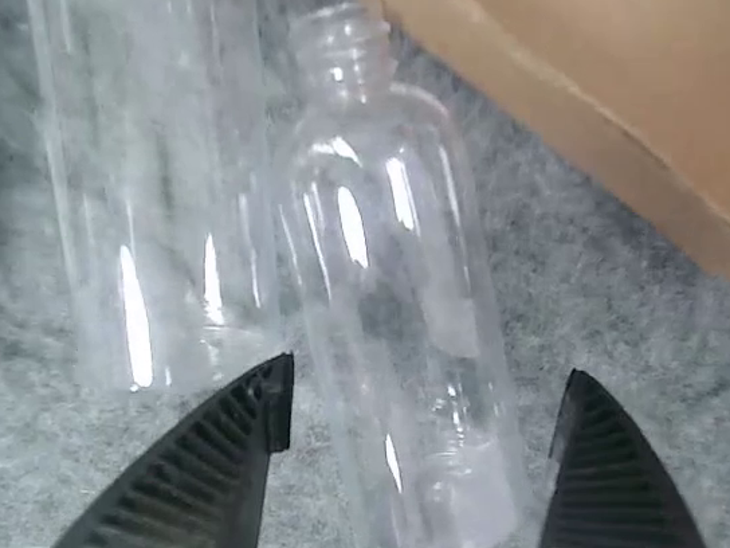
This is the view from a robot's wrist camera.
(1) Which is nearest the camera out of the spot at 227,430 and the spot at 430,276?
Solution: spot at 227,430
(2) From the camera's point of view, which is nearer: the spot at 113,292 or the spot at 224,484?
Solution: spot at 224,484
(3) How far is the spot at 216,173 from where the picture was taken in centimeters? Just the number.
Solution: 14.8
